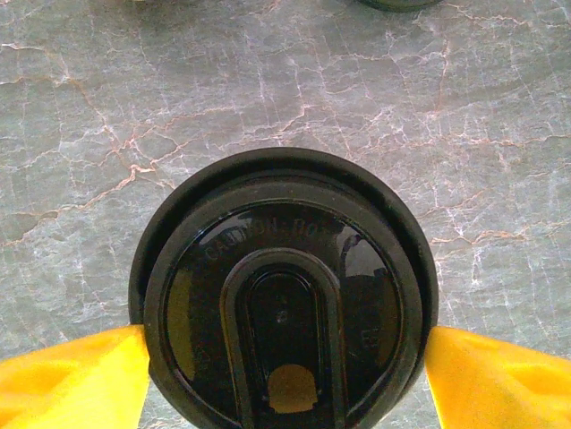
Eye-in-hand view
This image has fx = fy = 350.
**Question:** What distance separates the point at <386, 347> from the camera?
**Answer:** roughly 8.9 cm

**Question:** Could you work out the distance between the point at <216, 378> and the point at <490, 37>?
**Answer:** roughly 22.6 cm

**Question:** If I'm looking through this camera, how far away is the point at <517, 82>?
**Answer:** roughly 20.0 cm

**Question:** Is the point at <490, 37> farther from the camera than the point at <216, 378>, or is it the other way around?
**Answer:** the point at <490, 37>

**Question:** Do you think the point at <57, 397> or the point at <337, 34> is closer to the camera?
**Answer:** the point at <57, 397>

